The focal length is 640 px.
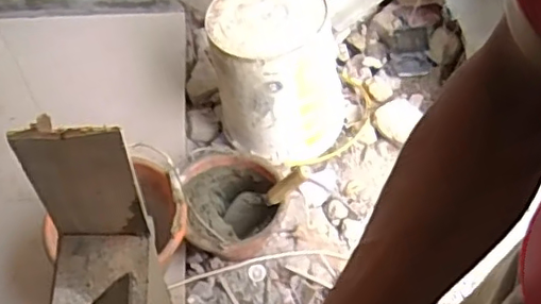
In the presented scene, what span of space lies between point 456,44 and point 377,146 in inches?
13.59

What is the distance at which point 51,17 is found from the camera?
1.881 m

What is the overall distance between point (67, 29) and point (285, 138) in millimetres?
776

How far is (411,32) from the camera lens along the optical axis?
174.7cm

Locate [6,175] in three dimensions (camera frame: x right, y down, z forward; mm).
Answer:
(-618, 56, 1505)

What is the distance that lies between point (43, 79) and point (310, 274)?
90.9cm

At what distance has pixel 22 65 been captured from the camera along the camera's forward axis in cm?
176.1

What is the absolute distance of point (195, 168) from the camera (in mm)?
1500

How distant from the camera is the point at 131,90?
182.9cm

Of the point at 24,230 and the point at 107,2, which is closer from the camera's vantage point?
the point at 24,230

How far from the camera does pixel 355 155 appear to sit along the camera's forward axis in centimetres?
162.4

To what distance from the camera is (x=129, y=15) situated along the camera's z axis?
1887 millimetres

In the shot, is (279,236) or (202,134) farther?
(202,134)

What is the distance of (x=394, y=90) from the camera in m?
1.683

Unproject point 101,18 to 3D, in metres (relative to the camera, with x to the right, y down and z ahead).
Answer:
(-0.499, -0.394, 1.882)

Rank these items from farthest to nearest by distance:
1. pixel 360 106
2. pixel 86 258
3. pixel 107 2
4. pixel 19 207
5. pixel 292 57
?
pixel 107 2
pixel 360 106
pixel 19 207
pixel 292 57
pixel 86 258

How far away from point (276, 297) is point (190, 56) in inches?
31.50

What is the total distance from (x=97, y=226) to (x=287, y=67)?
25.20 inches

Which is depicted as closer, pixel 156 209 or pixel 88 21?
pixel 156 209

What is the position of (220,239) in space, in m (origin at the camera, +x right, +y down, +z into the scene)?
(-0.107, 0.187, 1.379)

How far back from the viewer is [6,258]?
1475 millimetres

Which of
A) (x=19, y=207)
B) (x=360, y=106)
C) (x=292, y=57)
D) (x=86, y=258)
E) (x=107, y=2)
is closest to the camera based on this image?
(x=86, y=258)

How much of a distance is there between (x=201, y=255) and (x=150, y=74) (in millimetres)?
630
